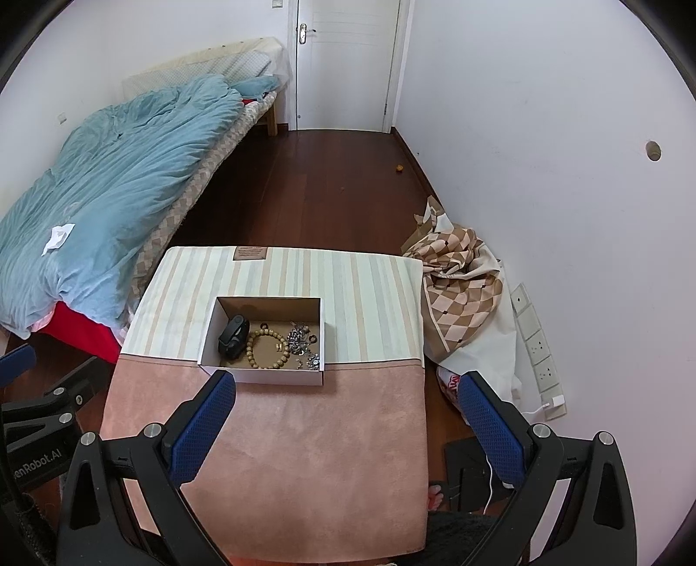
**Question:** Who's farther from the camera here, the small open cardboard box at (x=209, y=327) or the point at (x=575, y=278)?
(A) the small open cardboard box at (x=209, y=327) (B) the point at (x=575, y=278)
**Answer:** (B) the point at (x=575, y=278)

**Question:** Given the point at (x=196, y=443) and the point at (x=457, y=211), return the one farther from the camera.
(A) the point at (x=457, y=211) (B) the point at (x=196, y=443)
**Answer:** (A) the point at (x=457, y=211)

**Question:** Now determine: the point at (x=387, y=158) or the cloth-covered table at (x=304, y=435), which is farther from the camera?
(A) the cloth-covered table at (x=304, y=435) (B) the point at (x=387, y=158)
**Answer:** (B) the point at (x=387, y=158)

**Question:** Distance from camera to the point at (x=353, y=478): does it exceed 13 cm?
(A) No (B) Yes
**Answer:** (B) Yes

